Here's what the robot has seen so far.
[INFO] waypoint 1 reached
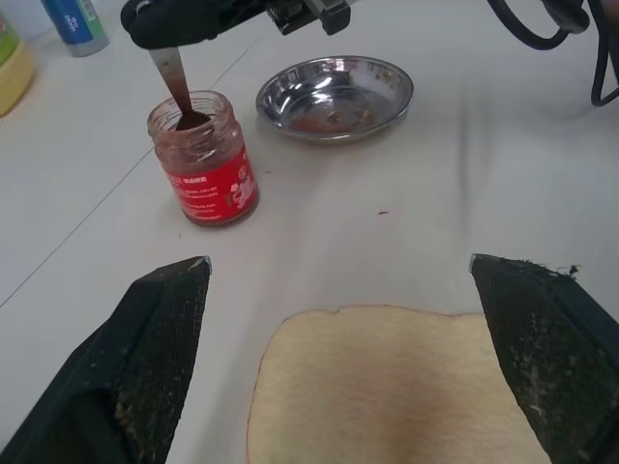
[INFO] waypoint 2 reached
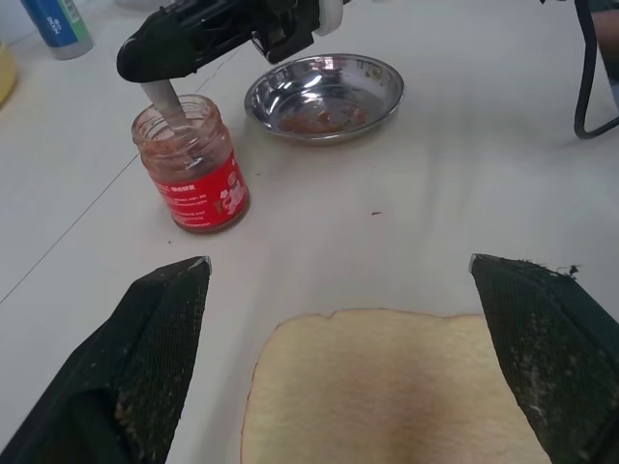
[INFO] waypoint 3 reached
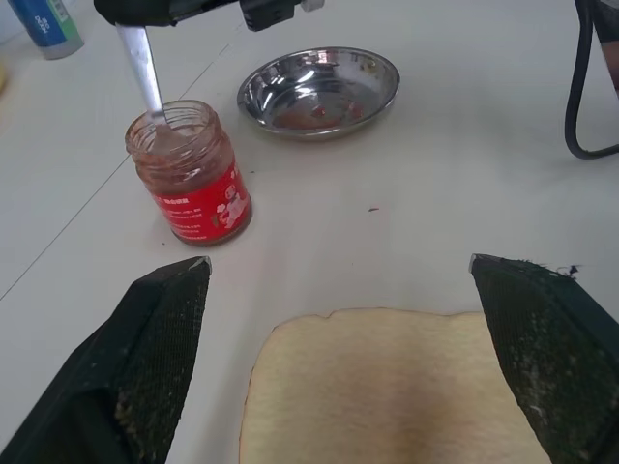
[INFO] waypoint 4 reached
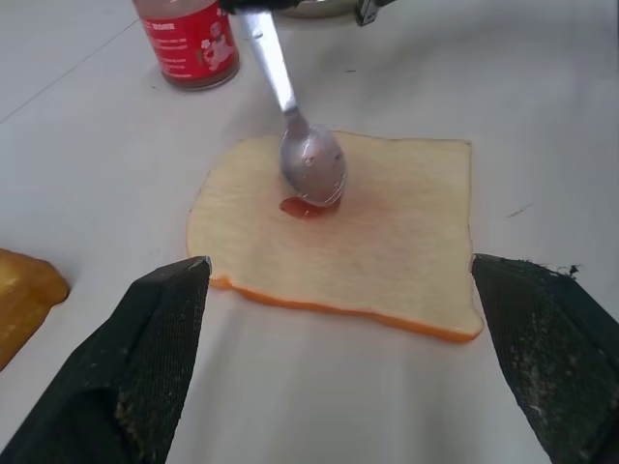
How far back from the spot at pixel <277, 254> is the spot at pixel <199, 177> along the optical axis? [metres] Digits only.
0.045

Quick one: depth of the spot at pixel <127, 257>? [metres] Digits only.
0.192

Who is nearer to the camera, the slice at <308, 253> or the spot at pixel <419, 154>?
slice at <308, 253>

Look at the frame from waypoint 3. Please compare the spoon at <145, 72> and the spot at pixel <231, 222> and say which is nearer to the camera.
spoon at <145, 72>

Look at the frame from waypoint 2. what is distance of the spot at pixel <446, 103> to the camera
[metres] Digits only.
0.343

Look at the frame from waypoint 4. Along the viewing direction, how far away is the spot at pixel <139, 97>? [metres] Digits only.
0.280

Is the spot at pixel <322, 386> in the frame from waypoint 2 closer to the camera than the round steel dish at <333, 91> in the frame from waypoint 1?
yes

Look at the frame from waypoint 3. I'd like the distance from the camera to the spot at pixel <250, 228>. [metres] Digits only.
0.264

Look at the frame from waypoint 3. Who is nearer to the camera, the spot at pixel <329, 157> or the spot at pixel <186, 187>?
spot at pixel <186, 187>

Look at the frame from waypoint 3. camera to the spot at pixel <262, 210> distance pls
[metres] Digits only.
0.274

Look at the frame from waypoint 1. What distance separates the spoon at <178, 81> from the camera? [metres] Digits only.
0.213

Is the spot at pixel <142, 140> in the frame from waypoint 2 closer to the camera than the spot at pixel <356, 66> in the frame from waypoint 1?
yes

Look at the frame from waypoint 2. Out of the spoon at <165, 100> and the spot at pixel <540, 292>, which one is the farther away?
spoon at <165, 100>

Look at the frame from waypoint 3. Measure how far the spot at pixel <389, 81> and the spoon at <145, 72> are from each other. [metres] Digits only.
0.204

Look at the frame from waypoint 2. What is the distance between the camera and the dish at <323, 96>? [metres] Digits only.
0.363

